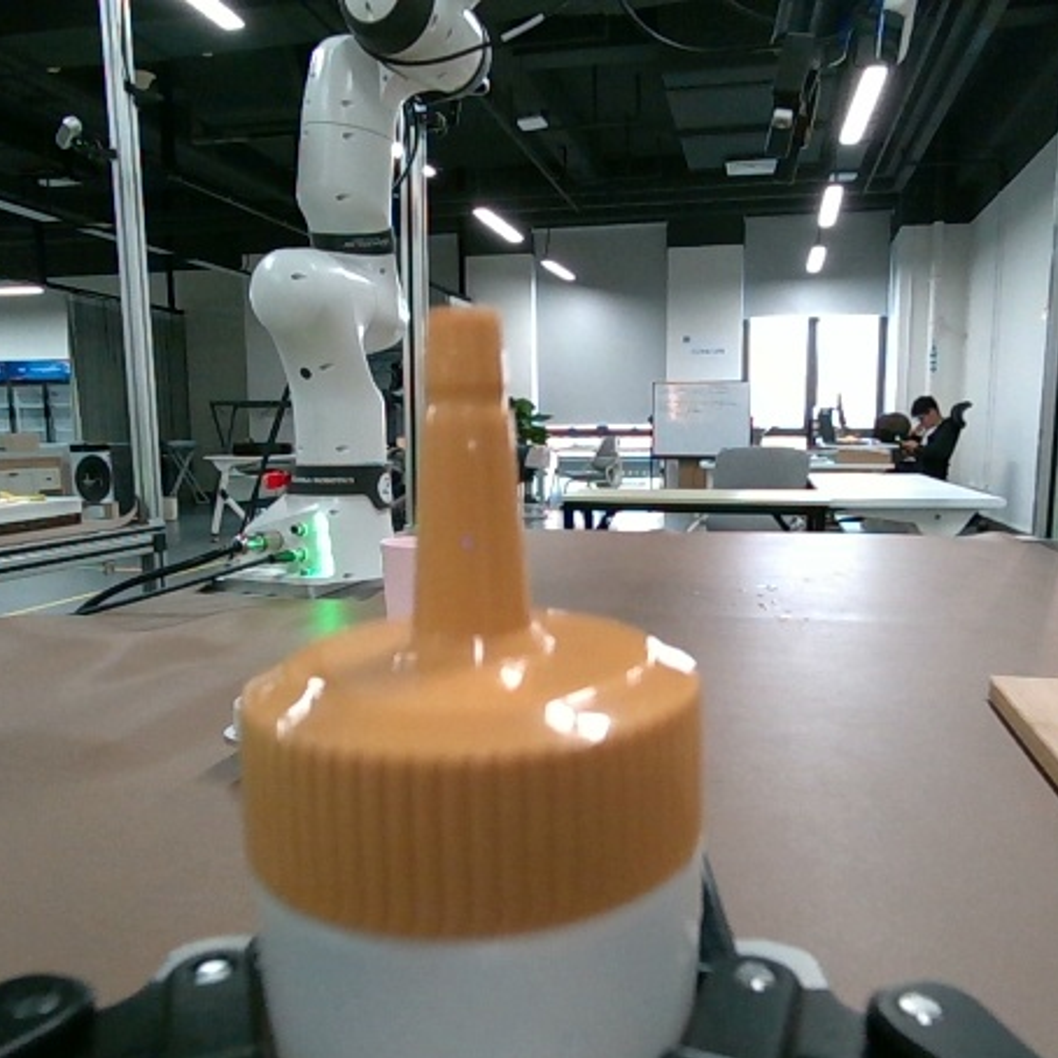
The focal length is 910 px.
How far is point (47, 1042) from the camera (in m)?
0.102
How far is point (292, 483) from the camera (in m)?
1.097
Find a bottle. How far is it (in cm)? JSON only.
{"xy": [471, 798], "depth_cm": 8.7}
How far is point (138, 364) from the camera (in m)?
1.907
